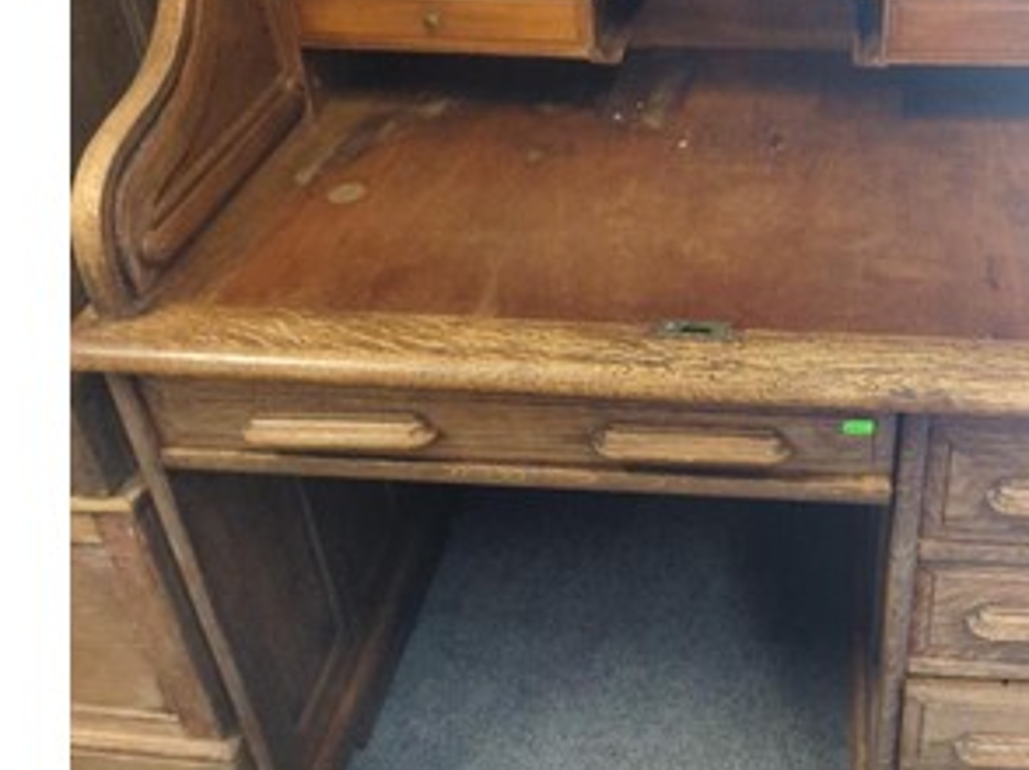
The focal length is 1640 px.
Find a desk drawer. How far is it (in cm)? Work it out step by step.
Position in the image: (505, 435)
Endpoints: (155, 414), (890, 449)
Size in pixels = √((890 - 155)² + (449 - 414)²) = 736 px
Actual size ≈ 77.4 cm
Depth = focal length × actual size / size in pixels = 1640 × 77.4 / 736 = 172.5 cm
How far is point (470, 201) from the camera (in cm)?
189.2
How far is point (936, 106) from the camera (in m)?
2.056
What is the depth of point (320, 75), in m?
2.047
